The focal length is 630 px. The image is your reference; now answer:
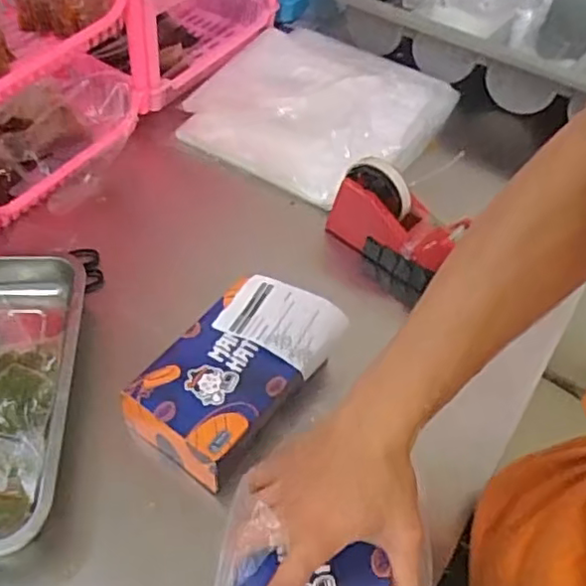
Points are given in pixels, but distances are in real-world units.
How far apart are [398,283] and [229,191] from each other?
0.25 metres

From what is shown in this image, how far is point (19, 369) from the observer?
603 millimetres

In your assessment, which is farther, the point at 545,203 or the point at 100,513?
the point at 100,513

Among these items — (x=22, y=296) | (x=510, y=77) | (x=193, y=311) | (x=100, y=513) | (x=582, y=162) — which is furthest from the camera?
(x=510, y=77)

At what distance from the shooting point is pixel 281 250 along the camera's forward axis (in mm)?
773

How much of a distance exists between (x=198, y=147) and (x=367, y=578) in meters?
0.58

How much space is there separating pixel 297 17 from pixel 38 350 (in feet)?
2.25

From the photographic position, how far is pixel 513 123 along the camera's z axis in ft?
3.01

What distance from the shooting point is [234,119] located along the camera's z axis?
83.1cm

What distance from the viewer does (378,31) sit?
0.93 m

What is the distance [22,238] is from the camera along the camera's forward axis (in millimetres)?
719

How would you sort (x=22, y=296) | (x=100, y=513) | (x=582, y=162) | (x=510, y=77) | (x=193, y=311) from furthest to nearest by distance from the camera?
(x=510, y=77)
(x=193, y=311)
(x=22, y=296)
(x=100, y=513)
(x=582, y=162)

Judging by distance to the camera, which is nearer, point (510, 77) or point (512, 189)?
point (512, 189)

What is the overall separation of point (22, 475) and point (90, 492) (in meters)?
0.06

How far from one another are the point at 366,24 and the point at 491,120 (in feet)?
0.74

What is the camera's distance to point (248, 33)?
98.1 cm

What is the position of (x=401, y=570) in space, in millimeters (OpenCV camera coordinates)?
(67, 175, 412)

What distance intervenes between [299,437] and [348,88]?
1.894ft

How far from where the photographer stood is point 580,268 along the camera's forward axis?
0.41 m

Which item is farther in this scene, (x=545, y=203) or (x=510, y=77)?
(x=510, y=77)

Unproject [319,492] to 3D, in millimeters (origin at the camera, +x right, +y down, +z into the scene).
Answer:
(15, 127, 411)

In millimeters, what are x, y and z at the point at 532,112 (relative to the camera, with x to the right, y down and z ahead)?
(331, -253, 914)

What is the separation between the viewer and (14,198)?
72.0cm
